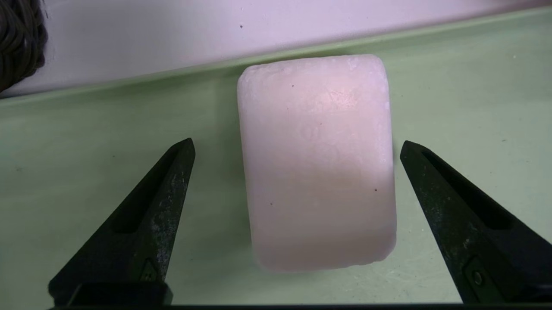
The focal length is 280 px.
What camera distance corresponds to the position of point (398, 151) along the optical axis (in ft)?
0.462

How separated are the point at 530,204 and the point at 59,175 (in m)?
0.240

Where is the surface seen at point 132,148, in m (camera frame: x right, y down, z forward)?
(-0.070, -0.004, 0.136)

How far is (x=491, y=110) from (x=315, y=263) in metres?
0.120

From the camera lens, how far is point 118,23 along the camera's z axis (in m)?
0.134

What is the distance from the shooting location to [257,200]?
11.1 centimetres

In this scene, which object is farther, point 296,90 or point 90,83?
point 90,83

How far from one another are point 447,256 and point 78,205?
0.161m

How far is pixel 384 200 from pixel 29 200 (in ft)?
0.543

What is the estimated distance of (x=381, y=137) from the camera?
0.111 metres

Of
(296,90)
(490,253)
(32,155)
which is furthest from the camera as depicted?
(32,155)

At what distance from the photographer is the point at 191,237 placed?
0.139m

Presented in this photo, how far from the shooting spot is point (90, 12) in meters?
0.133

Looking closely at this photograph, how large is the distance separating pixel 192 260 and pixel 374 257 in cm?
8.7

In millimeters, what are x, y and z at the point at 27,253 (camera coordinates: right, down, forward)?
(-122, 48, 136)

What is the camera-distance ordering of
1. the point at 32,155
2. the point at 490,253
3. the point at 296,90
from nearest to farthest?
the point at 490,253 → the point at 296,90 → the point at 32,155

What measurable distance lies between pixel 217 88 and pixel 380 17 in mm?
89

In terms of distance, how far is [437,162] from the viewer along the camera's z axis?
10.1 centimetres

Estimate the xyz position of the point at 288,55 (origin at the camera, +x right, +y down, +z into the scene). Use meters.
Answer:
(0.006, -0.049, 0.135)

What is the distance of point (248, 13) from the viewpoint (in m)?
0.136

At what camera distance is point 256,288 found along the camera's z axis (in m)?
0.141

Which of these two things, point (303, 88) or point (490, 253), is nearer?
point (490, 253)

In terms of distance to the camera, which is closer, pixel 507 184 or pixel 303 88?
pixel 303 88
